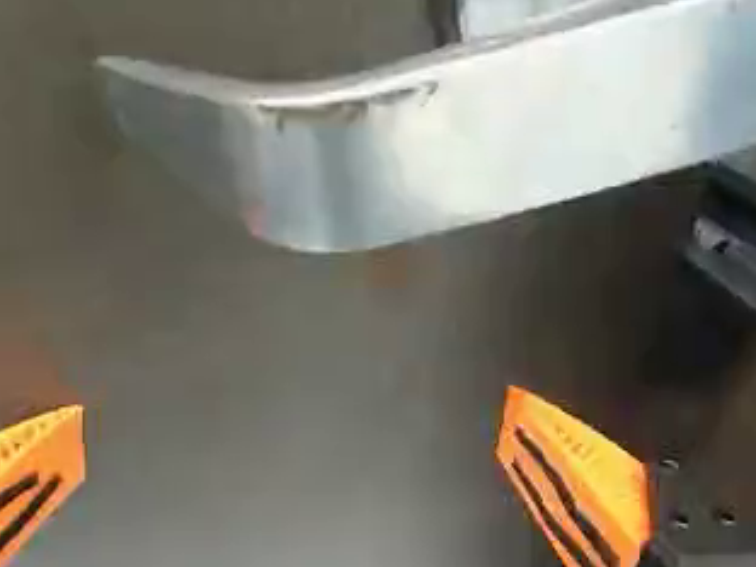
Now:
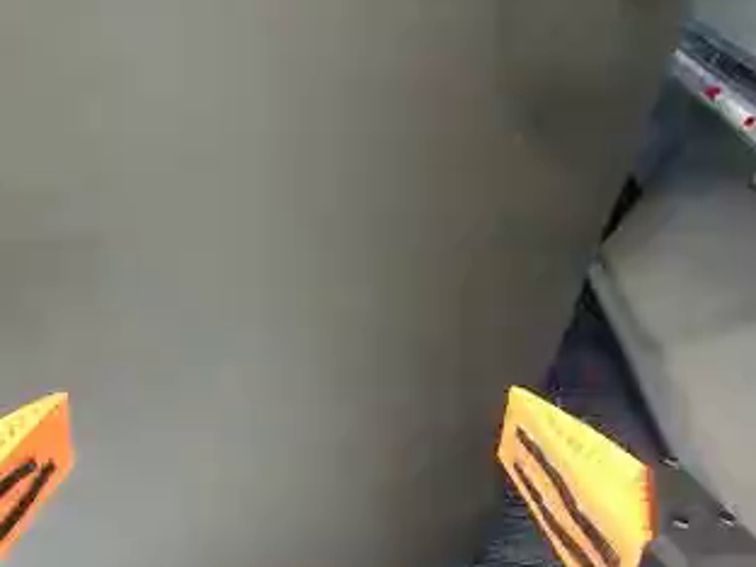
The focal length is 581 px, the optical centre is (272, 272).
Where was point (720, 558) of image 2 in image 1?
on the gripper
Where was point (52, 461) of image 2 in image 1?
moved
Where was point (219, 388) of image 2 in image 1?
out of view
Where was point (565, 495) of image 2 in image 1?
on the gripper
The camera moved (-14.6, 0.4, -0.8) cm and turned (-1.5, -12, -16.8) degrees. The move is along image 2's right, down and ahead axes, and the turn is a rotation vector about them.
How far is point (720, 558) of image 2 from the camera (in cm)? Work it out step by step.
In image 1: it moves with the camera, so can't triangulate
Depth ≈ 11.3 cm
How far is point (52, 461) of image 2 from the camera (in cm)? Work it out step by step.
In image 1: it moved, so can't triangulate
Depth ≈ 17.7 cm
